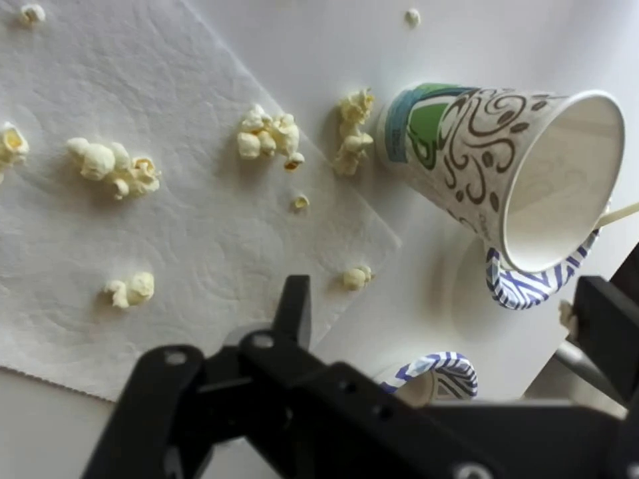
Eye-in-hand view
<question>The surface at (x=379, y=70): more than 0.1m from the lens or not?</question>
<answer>Yes</answer>
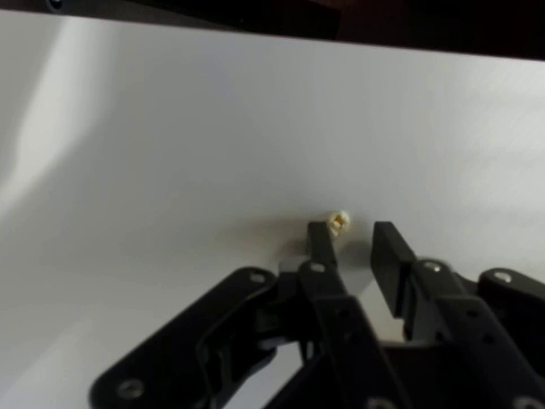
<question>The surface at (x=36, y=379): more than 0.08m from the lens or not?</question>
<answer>Yes</answer>
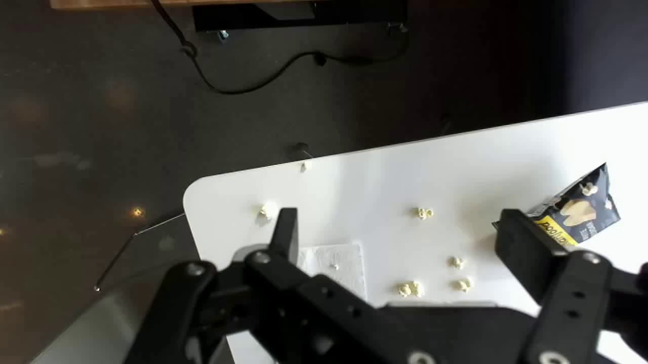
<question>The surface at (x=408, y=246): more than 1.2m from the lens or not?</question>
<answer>No</answer>
